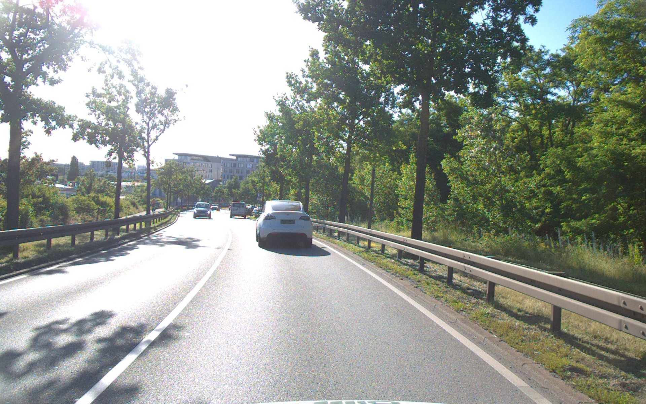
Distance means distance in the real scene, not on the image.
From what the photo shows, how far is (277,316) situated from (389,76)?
30.1 ft

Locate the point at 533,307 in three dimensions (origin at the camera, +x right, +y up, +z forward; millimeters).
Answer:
(2943, -1493, 7806)

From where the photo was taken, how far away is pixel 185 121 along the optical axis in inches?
1493

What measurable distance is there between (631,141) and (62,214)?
1000 inches

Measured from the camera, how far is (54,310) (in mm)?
7671

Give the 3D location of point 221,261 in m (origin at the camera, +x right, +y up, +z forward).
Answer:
(-2.78, -1.56, 14.19)

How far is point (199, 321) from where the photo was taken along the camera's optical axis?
23.1 ft

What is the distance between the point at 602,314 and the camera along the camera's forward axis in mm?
4952

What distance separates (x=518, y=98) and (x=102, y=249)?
26.4 metres

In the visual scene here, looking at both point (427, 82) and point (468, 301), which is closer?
point (468, 301)

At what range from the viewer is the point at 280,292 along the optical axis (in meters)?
9.34

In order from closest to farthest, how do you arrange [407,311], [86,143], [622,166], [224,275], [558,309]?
[558,309] < [407,311] < [224,275] < [622,166] < [86,143]

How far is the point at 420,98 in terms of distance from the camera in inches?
634

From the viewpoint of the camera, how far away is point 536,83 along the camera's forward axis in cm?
3194

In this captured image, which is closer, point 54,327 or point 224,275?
point 54,327

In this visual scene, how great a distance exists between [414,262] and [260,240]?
922cm

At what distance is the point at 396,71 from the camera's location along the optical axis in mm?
14903

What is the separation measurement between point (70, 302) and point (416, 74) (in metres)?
10.1

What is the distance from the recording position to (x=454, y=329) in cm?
671

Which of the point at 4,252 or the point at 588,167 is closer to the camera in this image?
the point at 4,252

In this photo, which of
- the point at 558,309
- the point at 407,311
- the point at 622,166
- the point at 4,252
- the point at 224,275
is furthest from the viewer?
the point at 622,166

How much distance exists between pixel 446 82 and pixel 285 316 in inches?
344

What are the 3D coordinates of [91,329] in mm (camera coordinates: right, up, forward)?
(-2887, -1517, 6620)
